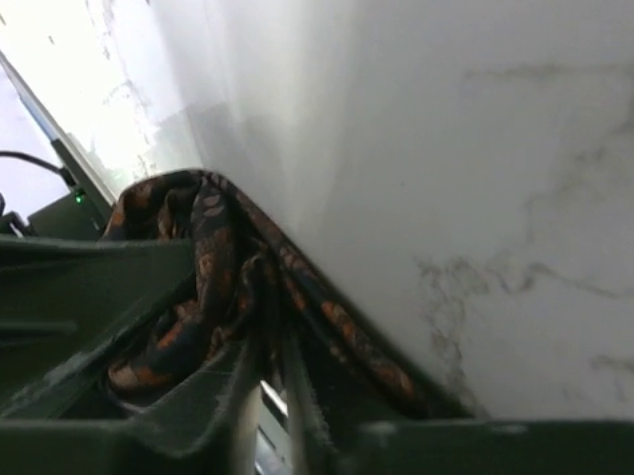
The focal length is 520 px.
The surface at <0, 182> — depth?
About 71.2 centimetres
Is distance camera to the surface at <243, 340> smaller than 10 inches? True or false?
True
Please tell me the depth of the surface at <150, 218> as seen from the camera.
About 15.1 centimetres
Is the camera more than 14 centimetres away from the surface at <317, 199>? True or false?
False
